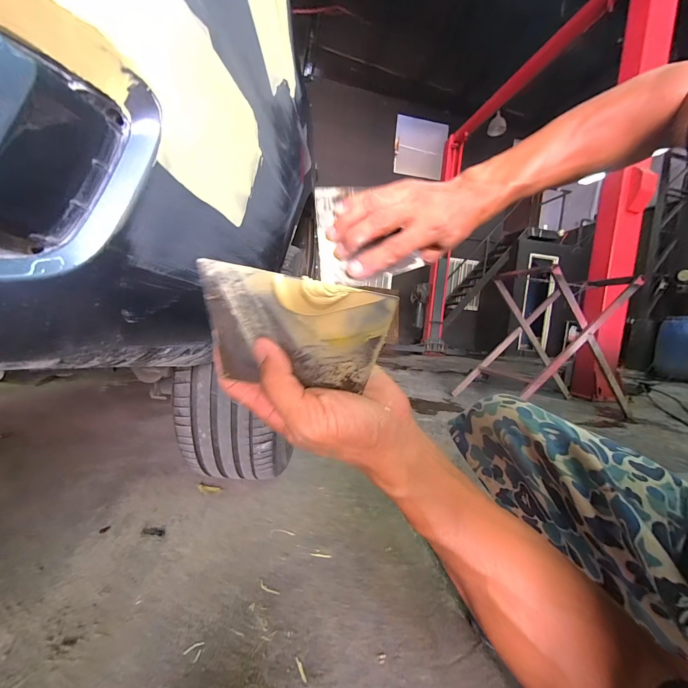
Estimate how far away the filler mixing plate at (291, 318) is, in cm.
20.0
